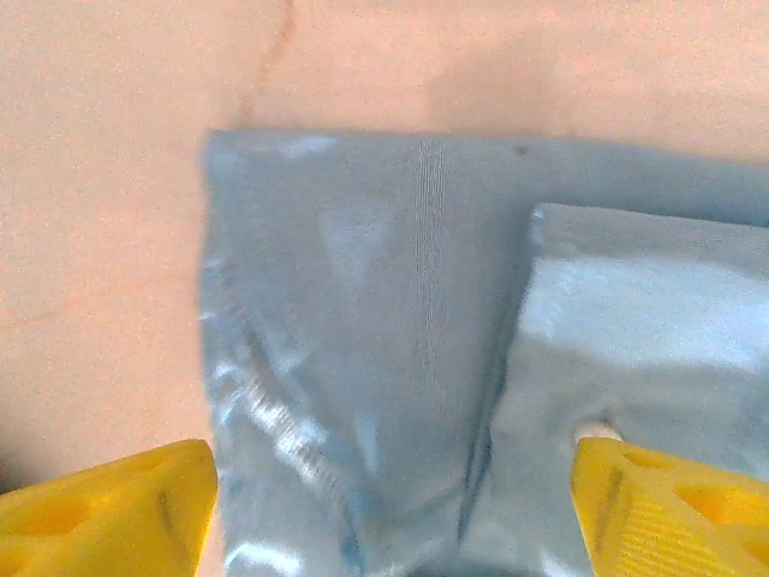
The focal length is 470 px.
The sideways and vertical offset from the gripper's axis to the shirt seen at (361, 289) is 0.8 cm left and 1.7 cm up.
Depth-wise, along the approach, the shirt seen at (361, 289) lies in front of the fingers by 4.5 cm.
